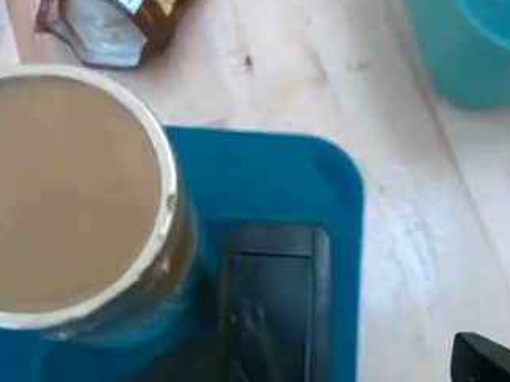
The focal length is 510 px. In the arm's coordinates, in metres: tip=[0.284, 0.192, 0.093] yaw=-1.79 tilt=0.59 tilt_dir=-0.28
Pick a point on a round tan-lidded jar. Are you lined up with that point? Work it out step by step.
Round tan-lidded jar: pixel (33, 192)
Going straight down, the gripper lands at: (329, 357)
Offset right in the picture ≈ -0.065 m
Offset up in the picture ≈ 0.032 m
Picture right, in the arm's axes = (cos(yaw), sin(yaw)) = (cos(-1.79), sin(-1.79)) = (-0.217, -0.976)
Picture up, in the arm's axes = (-sin(yaw), cos(yaw)) = (0.976, -0.217)
Move = offset right * picture right + offset up * picture up = -0.065 * (-0.217, -0.976) + 0.032 * (0.976, -0.217) = (0.045, 0.056) m
Goal = tip + move = (0.284, 0.192) + (0.045, 0.056) = (0.329, 0.248) m
Distance to move = sqrt(0.045^2 + 0.056^2) = 0.072 m
Lined up (within 0.02 m)? 0.072 >= 0.02, so no
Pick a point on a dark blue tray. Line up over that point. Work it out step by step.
Dark blue tray: pixel (330, 192)
Going straight down, the gripper lands at: (329, 357)
Offset right in the picture ≈ 0.004 m
Offset up in the picture ≈ 0.057 m
Picture right, in the arm's axes = (cos(yaw), sin(yaw)) = (cos(-1.79), sin(-1.79)) = (-0.217, -0.976)
Picture up, in the arm's axes = (-sin(yaw), cos(yaw)) = (0.976, -0.217)
Move = offset right * picture right + offset up * picture up = 0.004 * (-0.217, -0.976) + 0.057 * (0.976, -0.217) = (0.055, -0.016) m
Goal = tip + move = (0.284, 0.192) + (0.055, -0.016) = (0.339, 0.176) m
Distance to move = sqrt(0.055^2 + (-0.016)^2) = 0.057 m
Lined up to begin with (within 0.02 m)? 0.057 >= 0.02, so no
